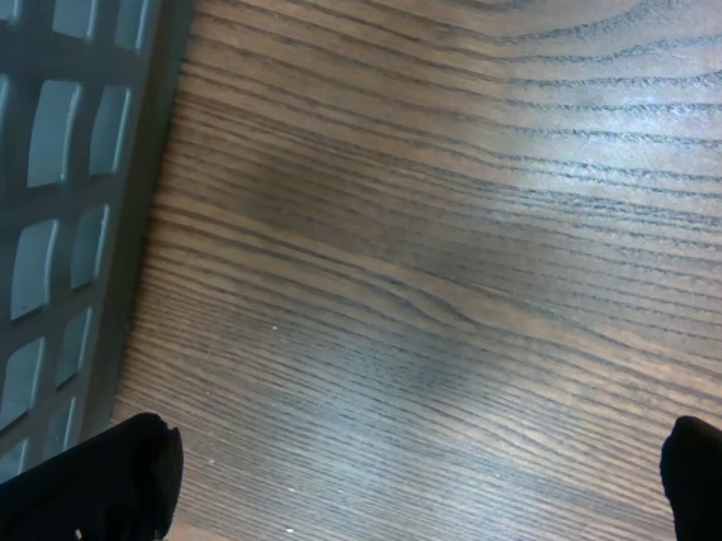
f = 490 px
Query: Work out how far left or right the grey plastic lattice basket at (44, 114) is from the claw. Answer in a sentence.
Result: The lateral offset of the grey plastic lattice basket at (44, 114) from the gripper fingertips is 81 mm left.
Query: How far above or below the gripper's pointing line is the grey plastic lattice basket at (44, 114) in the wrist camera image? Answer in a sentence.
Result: In the wrist view, the vertical jog that puts the tool tip in line with the grey plastic lattice basket at (44, 114) is 56 mm up.
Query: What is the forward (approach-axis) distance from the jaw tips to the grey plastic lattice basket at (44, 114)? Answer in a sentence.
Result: Along the gripper's pointing direction, the grey plastic lattice basket at (44, 114) lies ahead of the fingertips by 44 mm.
